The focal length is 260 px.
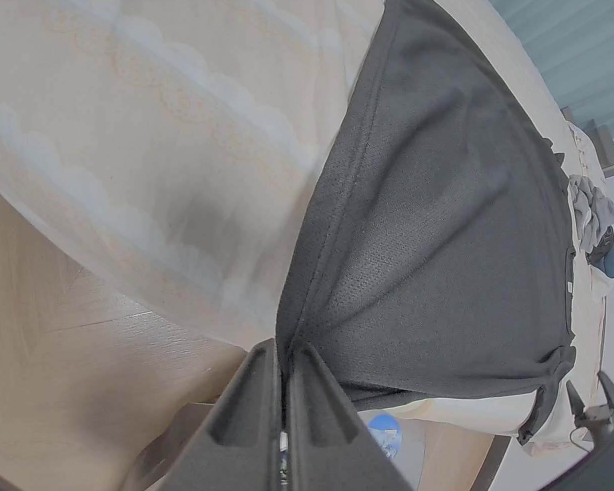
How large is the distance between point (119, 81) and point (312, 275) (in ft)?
0.404

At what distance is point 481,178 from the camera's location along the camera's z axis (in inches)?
7.79

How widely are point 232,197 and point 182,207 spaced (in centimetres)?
2.2

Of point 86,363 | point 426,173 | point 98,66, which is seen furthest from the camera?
point 86,363

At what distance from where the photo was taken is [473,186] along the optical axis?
0.618 ft

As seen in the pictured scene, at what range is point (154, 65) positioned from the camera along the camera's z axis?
9.1 centimetres

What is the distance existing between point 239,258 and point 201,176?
3.9 centimetres

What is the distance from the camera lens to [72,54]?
0.071 metres

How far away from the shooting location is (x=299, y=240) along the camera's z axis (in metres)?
0.117

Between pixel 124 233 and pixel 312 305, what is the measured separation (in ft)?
0.286

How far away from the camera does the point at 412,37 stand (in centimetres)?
18.1

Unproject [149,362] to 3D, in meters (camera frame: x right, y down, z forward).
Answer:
(-0.298, 0.236, 0.433)

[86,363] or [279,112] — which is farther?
[86,363]

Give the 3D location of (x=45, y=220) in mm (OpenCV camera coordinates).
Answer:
(-154, -10, 109)

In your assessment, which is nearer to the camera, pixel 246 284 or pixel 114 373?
pixel 246 284

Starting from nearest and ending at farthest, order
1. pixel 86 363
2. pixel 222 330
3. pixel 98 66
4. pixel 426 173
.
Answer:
pixel 98 66, pixel 222 330, pixel 426 173, pixel 86 363

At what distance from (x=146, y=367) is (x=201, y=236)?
484mm

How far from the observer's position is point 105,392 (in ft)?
1.263

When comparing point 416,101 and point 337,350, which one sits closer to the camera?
point 337,350

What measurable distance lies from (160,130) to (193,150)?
0.058 ft

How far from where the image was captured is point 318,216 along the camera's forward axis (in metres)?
0.120

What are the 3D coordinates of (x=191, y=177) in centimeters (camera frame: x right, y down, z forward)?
(-4.9, -2.8, 10.1)

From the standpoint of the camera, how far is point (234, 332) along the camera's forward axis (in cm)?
13.4
